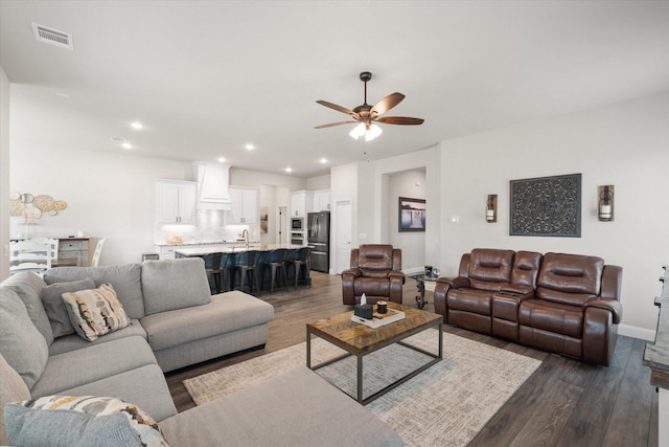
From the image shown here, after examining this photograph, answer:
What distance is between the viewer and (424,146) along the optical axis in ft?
19.7

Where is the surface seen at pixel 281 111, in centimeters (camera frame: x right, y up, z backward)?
(-74, 158, -415)

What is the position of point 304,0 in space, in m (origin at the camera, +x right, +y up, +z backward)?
(-0.21, 1.59, -2.10)

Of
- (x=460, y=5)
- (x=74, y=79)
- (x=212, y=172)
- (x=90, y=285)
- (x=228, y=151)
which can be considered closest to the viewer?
(x=460, y=5)

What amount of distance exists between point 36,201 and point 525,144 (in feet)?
29.4

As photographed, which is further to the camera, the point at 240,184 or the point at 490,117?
the point at 240,184

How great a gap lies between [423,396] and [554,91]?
12.1 feet

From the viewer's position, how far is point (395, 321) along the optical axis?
2781mm

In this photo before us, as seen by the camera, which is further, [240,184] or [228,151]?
[240,184]

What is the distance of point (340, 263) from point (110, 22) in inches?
257

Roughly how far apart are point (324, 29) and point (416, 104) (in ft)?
6.16

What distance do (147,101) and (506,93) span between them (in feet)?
14.8

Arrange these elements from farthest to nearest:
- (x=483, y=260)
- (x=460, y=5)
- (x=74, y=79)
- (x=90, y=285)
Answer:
1. (x=483, y=260)
2. (x=74, y=79)
3. (x=90, y=285)
4. (x=460, y=5)

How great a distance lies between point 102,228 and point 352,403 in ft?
23.9

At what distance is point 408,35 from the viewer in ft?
8.15

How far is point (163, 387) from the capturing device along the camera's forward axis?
1652 mm

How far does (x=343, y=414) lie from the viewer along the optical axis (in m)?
1.35

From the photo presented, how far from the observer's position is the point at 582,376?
267 cm

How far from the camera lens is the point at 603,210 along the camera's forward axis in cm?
381

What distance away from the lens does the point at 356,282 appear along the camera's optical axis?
4.61m

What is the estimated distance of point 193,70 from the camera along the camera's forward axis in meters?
3.07

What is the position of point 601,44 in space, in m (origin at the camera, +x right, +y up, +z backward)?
(2.36, 1.58, -2.60)

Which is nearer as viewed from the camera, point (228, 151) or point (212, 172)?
point (228, 151)
